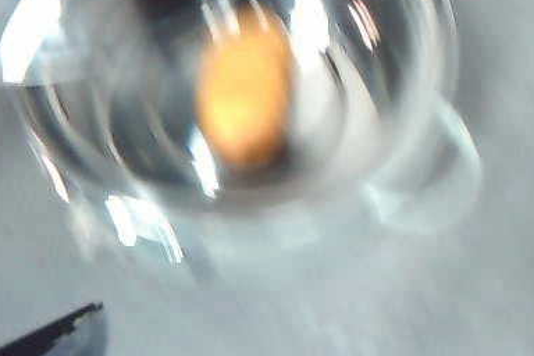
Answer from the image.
What is the longest dimension of the potato at 245,92?
Answer: 11.4 cm.
How wide is the potato at 245,92, for grasping purposes?
Answer: 6.0 cm.
How much distance separates the camera from the pot at 353,146?
Answer: 43.3 cm.
